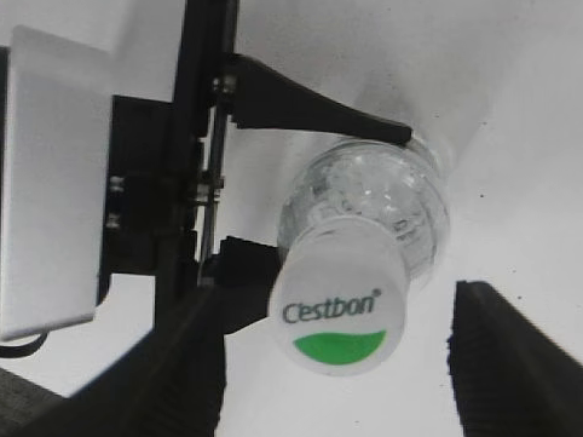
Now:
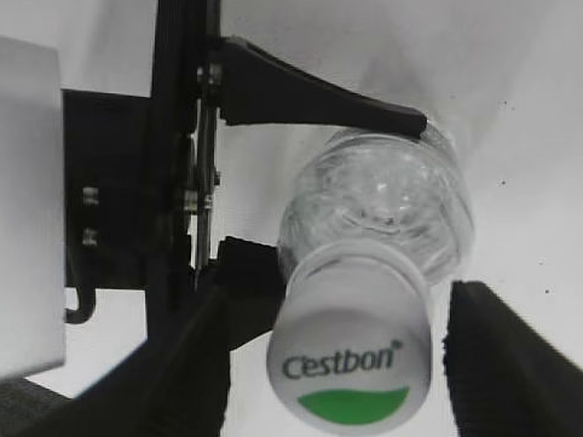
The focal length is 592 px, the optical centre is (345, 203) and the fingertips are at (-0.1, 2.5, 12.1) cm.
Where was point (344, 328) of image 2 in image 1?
[335, 278]
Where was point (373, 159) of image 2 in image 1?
[363, 160]
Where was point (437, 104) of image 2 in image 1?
[422, 123]
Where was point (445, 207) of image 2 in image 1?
[427, 210]
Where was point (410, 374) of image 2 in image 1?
[388, 318]
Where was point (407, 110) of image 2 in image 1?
[395, 123]
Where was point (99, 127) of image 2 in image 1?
[128, 125]
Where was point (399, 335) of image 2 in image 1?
[380, 285]
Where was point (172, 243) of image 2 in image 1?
[182, 233]
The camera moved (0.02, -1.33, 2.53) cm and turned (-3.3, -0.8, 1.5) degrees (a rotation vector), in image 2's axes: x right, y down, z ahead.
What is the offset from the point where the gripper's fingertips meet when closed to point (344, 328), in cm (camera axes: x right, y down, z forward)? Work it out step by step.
Same point in image 1: (335, 278)
Lens distortion: small
Corrected for the turn = (335, 278) rotated by (3.3, 0.8, -1.5) degrees = (345, 244)
Parallax in y = 244 − 328 = -84 px
Pixels from centre = 244 − 203 = 41 px
Depth = (focal length × move down − pixels from centre × move ahead) ÷ parallax = (592 × (-1.33) − 41 × 2.53) ÷ (-84) = (-787.36 − 103.73) ÷ (-84) = -891.09 ÷ (-84) = 10.6 cm
Right of the camera = (x − centre x) × depth ÷ focal length = (344 − 345) × 10.6 ÷ 592 = 0.0 cm
Down from the camera = (y − centre y) × depth ÷ focal length = (328 − 203) × 10.6 ÷ 592 = 2.2 cm
From the fingertips = (right, down, depth) − fingertips = (0.0, 2.2, 10.6) − (-0.1, 2.5, 12.1) = (0.1, -0.3, -1.5) cm
Between the fingers? yes
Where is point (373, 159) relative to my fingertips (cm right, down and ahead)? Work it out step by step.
Same point in image 1: (363, 160)
Lens distortion: small
Corrected for the turn = (363, 160) rotated by (3.3, 0.8, -1.5) degrees = (370, 125)
Parallax in y = 125 − 159 = -34 px
Pixels from centre = 125 − 203 = -78 px
Depth = (focal length × move down − pixels from centre × move ahead) ÷ parallax = (592 × (-1.33) − (-78) × 2.53) ÷ (-34) = (-787.36 − (-197.34)) ÷ (-34) = -590.02 ÷ (-34) = 17.4 cm
Right of the camera = (x − centre x) × depth ÷ focal length = (373 − 345) × 17.4 ÷ 592 = 0.8 cm
Down from the camera = (y − centre y) × depth ÷ focal length = (159 − 203) × 17.4 ÷ 592 = -1.3 cm
From the fingertips = (right, down, depth) − fingertips = (0.8, -1.3, 17.4) − (-0.1, 2.5, 12.1) = (0.9, -3.8, 5.3) cm
Between the fingers? no
